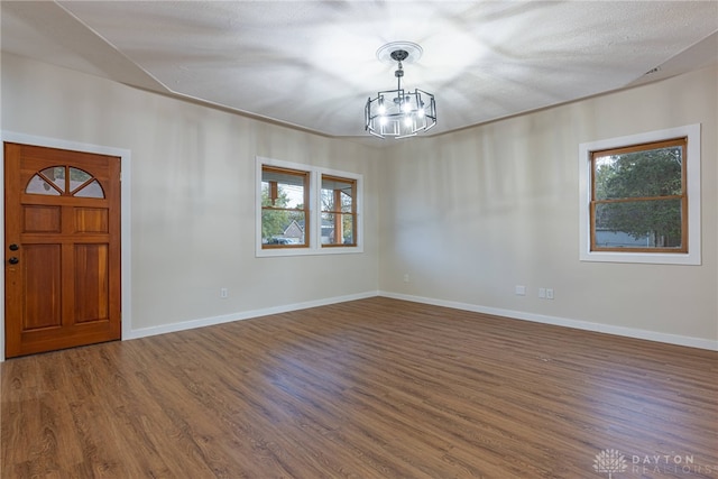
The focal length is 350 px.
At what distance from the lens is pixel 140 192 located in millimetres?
4004

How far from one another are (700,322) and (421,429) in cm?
339

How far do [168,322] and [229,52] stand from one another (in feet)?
10.1

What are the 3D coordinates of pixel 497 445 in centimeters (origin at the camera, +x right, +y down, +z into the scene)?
(75, 112, 191)

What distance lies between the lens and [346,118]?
4645 mm

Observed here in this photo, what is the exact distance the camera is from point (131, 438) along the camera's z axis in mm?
2000

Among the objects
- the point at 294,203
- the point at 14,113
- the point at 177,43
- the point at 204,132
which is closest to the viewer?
the point at 177,43

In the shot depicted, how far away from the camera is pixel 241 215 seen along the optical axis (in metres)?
4.85

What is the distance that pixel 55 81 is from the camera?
348cm

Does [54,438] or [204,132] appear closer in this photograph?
[54,438]

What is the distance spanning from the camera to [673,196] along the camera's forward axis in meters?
3.71

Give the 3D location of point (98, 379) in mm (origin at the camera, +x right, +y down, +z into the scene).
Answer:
(-2073, 1115, 2803)

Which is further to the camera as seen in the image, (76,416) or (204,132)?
(204,132)

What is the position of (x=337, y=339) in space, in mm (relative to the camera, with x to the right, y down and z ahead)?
(-242, 1106, 3906)

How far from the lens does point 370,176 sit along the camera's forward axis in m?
6.56

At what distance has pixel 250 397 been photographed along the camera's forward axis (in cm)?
250

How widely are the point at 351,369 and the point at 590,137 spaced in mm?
3844

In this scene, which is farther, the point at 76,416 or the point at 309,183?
the point at 309,183

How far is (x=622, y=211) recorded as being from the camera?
13.4 ft

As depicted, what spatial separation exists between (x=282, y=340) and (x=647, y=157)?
4.51 m

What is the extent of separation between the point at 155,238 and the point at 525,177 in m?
4.74

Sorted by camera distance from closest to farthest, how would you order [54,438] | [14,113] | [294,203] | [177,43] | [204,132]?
[54,438] < [177,43] < [14,113] < [204,132] < [294,203]

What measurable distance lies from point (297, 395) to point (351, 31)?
2.70 metres
